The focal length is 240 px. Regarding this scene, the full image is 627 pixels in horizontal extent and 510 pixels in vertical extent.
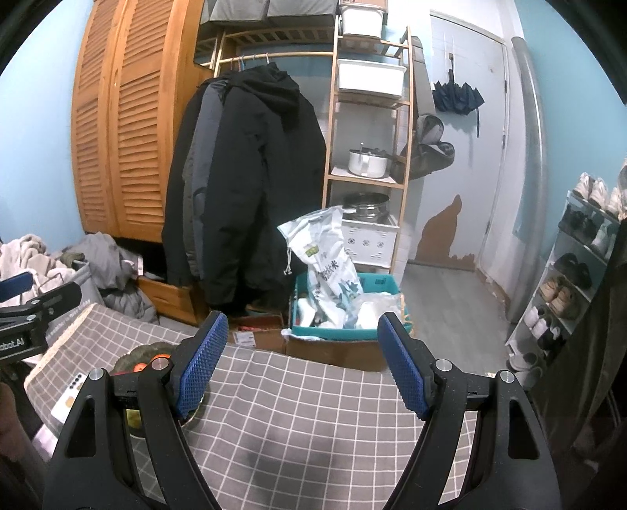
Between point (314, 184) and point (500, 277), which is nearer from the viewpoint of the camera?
point (314, 184)

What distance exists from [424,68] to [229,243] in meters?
0.98

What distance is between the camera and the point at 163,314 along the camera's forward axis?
102.2cm

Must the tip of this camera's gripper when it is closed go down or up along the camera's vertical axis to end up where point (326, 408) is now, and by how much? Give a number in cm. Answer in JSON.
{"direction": "down", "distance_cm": 26.7}

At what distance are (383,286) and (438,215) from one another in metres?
1.06

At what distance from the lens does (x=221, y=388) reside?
1.368 feet

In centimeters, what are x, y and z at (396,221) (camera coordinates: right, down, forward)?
(34.8, -12.0, 85.2)

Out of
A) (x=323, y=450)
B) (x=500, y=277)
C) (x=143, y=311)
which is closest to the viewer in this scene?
(x=323, y=450)

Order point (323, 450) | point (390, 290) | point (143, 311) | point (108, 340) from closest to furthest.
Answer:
point (323, 450) → point (108, 340) → point (390, 290) → point (143, 311)

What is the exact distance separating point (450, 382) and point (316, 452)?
15.85 inches

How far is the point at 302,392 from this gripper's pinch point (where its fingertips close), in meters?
0.39

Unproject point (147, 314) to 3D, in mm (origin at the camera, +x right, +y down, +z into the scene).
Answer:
(-736, 282, 942)

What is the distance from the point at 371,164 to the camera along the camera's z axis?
79.9 centimetres

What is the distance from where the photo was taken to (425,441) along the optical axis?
0.137 ft

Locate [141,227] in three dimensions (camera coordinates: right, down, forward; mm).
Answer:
(-666, -110, 830)

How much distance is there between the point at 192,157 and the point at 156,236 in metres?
0.39

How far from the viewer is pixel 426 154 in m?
0.75

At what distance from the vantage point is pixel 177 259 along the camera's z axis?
2.453 ft

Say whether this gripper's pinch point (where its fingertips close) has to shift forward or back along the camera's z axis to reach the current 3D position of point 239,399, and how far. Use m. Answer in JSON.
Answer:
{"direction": "forward", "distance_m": 0.258}

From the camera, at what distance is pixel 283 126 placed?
73.8 cm

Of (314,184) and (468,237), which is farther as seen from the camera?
(468,237)

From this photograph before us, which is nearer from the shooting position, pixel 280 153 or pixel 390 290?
pixel 280 153

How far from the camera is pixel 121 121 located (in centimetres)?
63.6

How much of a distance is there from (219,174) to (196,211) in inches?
5.29

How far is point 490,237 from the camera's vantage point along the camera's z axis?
4.846 ft

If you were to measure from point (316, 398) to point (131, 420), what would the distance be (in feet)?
1.20

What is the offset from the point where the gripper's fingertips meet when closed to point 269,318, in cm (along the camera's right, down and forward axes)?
(-13.8, 22.3, 81.3)
